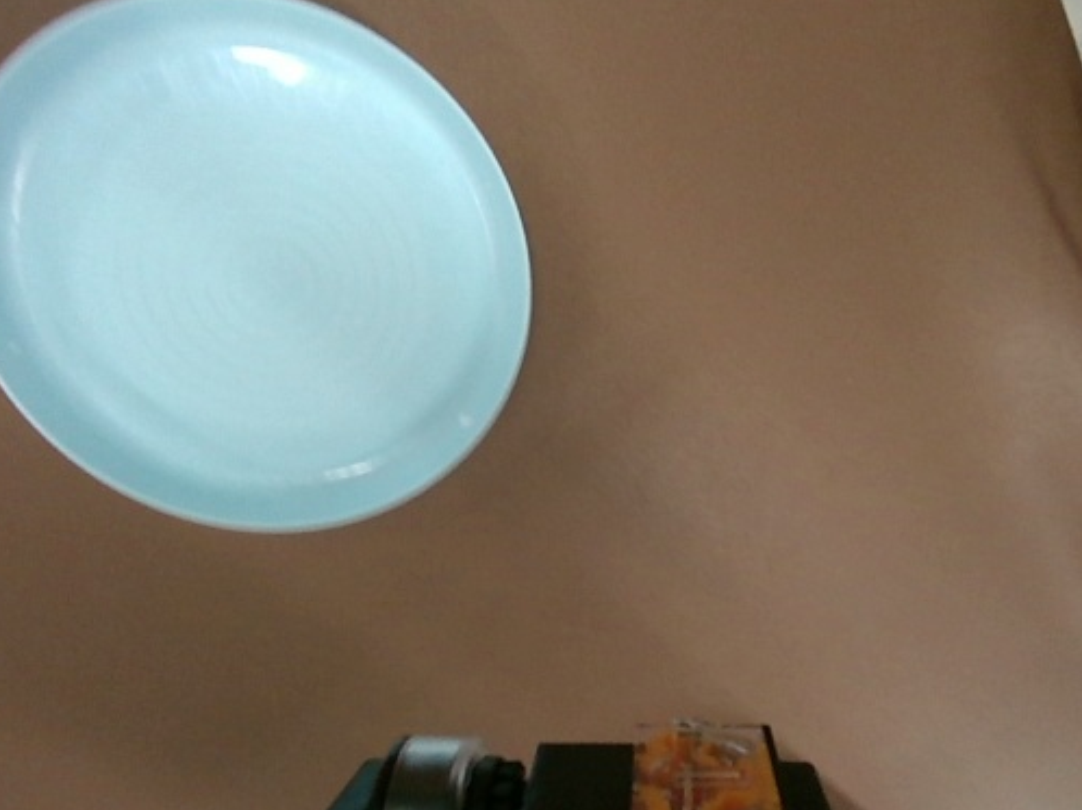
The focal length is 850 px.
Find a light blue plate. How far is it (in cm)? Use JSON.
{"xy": [237, 242], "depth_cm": 29.6}
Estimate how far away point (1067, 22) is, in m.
0.361
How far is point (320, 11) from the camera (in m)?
0.265
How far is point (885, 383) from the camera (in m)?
0.412
